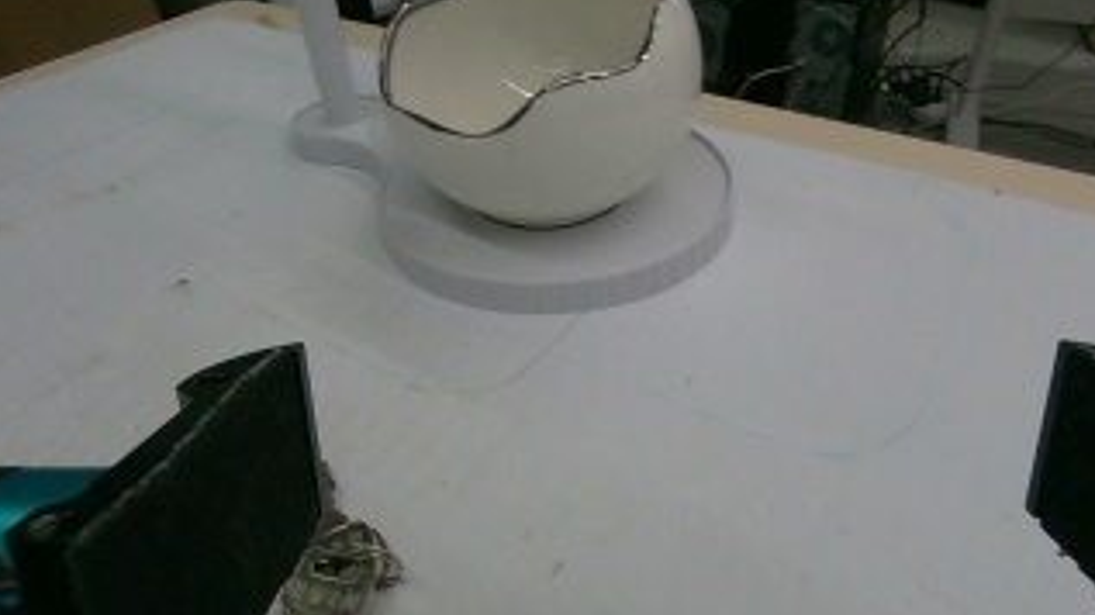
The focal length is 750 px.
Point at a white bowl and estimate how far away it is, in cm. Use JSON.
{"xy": [540, 63], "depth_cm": 35.9}
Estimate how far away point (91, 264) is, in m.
0.345
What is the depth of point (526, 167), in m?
0.278
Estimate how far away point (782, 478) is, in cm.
23.9
